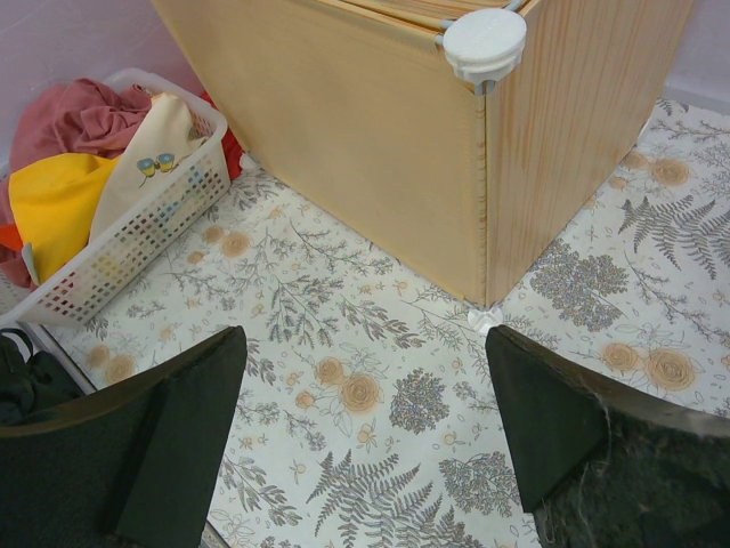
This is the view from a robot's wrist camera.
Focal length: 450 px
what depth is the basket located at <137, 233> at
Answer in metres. about 0.531 metres
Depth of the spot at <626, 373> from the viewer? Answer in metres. about 0.409 metres
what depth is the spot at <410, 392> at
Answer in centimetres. about 44.1 centimetres
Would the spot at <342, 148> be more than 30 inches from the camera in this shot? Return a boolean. false
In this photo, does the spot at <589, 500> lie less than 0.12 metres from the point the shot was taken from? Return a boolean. true
